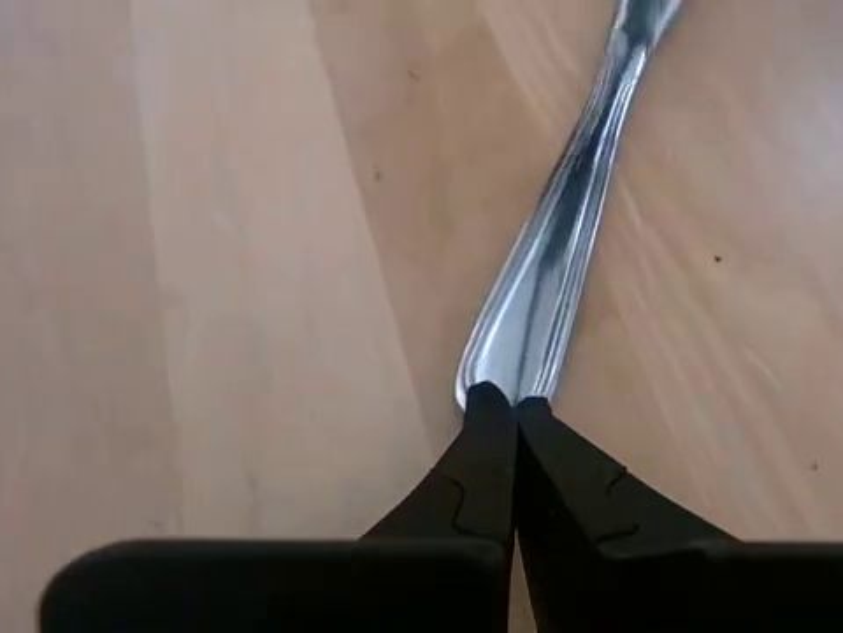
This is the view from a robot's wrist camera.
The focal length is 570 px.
[request] Give the two-axis move, ignoring depth, that centers the gripper on the slim utensil handle at column 524, row 326. Use cm.
[reply] 0.1 cm right, 1.5 cm up
[request] At what distance from the camera does the slim utensil handle at column 524, row 326 appear in cm?
[reply] Around 11.5 cm
